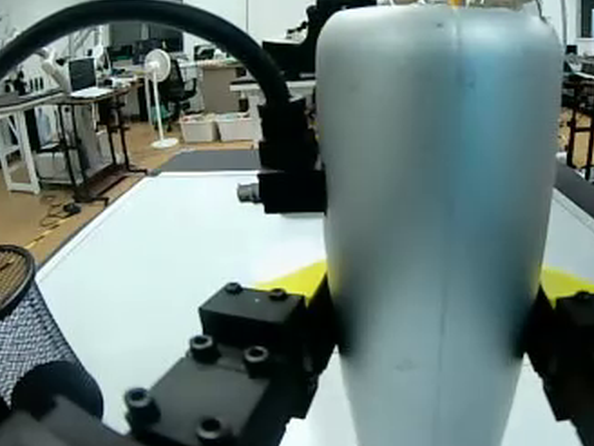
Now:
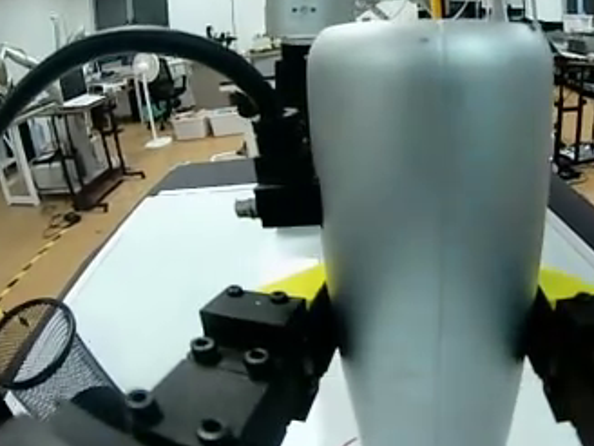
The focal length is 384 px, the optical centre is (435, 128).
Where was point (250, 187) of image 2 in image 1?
[254, 173]
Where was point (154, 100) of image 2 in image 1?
[163, 101]
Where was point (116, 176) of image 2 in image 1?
[120, 172]
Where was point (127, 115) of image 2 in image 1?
[135, 114]
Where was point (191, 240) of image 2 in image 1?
[186, 220]
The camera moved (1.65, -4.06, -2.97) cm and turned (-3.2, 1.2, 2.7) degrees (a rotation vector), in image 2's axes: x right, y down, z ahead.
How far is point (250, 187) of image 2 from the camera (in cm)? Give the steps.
In image 1: (254, 173)
Lens distortion: too large to triangulate
Depth ≈ 54.3 cm
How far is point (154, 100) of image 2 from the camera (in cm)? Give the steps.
In image 1: (163, 101)
Lens distortion: too large to triangulate
Depth ≈ 361.2 cm
